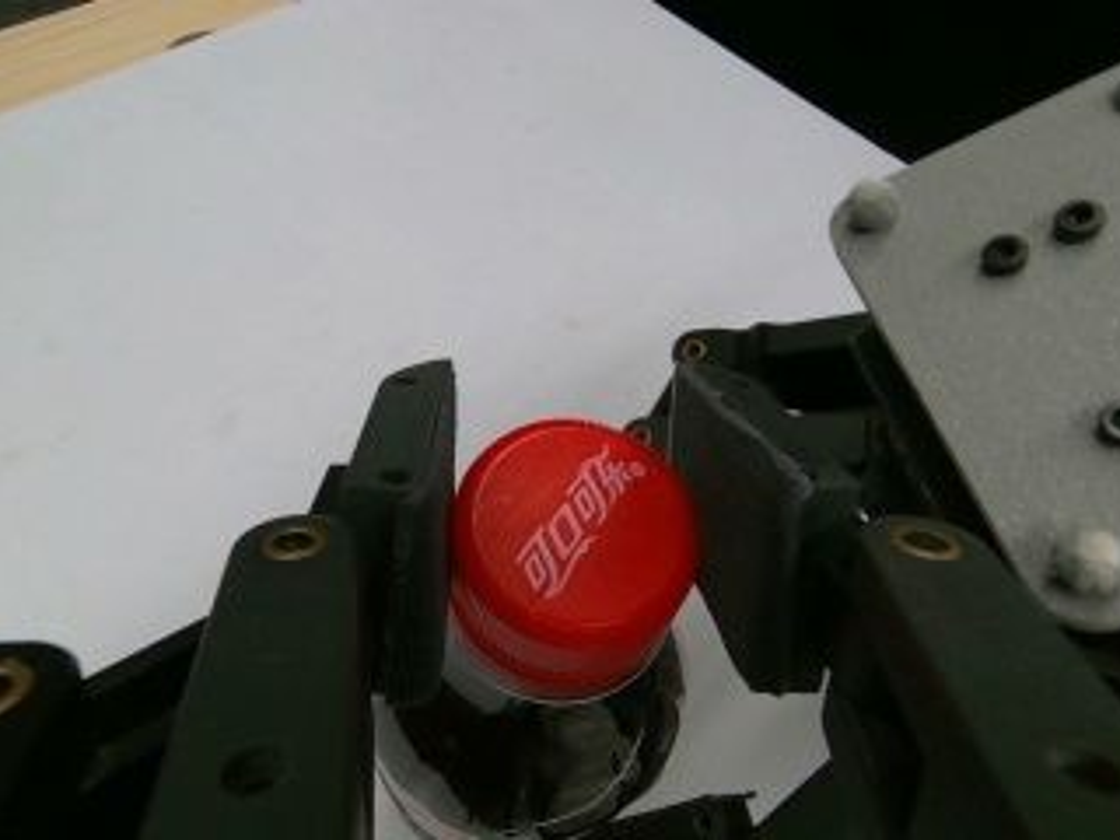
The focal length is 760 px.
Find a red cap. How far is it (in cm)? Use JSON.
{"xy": [575, 540], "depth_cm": 9.2}
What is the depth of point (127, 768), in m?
0.07
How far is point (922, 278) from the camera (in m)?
0.09
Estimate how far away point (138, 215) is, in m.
0.34
